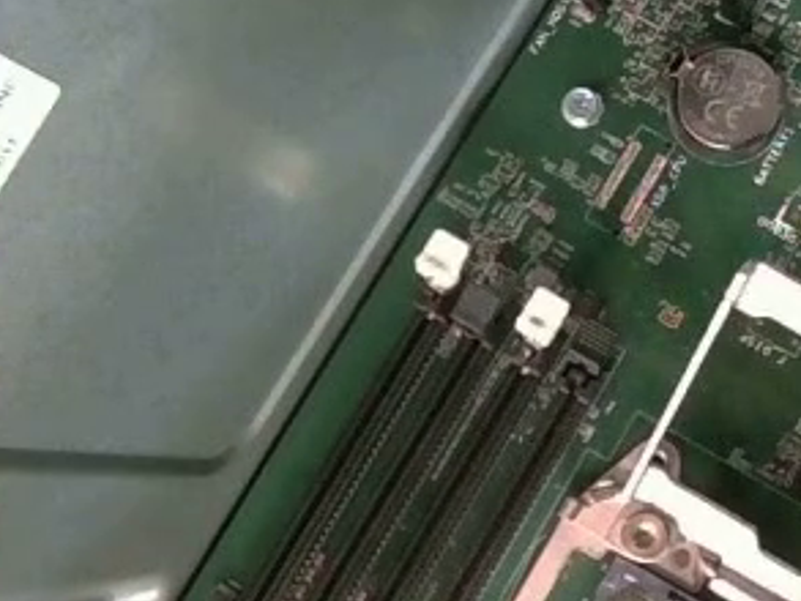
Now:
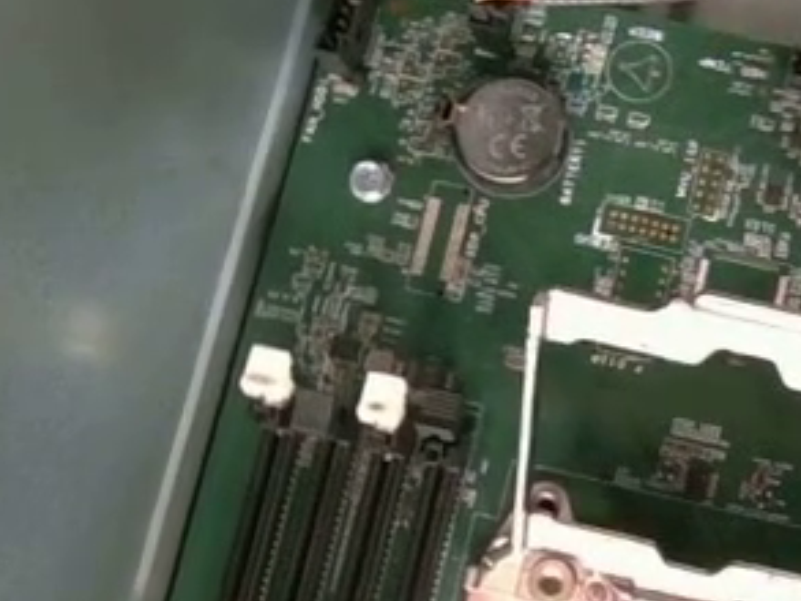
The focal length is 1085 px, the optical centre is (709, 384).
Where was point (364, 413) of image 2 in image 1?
[523, 324]
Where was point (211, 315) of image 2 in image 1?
[400, 188]
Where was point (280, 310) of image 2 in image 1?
[461, 202]
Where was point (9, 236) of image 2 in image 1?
[285, 61]
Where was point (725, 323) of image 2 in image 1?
out of view
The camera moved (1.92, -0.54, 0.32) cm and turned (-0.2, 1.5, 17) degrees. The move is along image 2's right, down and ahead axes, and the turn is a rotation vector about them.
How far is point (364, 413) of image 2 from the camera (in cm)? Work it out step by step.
Same point in image 1: (523, 324)
Lens distortion: small
Corrected for the turn = (523, 324) rotated by (0.2, -1.5, -17) degrees = (484, 381)
Shift in x = 484 − 364 = 120 px
Pixels from centre = 484 − 709 = -225 px
Depth = (focal length × move right − pixels from centre × move ahead) ÷ shift = (1085 × 1.92 − (-225) × 0.32) ÷ 120 = (2083.2 − (-72)) ÷ 120 = 2155.2 ÷ 120 = 18.0 cm
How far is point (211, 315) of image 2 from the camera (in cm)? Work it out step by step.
Same point in image 1: (400, 188)
Lens distortion: small
Corrected for the turn = (400, 188) rotated by (0.2, -1.5, -17) degrees = (324, 286)
Shift in x = 324 − 211 = 113 px
Pixels from centre = 324 − 709 = -385 px
Depth = (focal length × move right − pixels from centre × move ahead) ÷ shift = (1085 × 1.92 − (-385) × 0.32) ÷ 113 = (2083.2 − (-123.2)) ÷ 113 = 2206.4 ÷ 113 = 19.5 cm
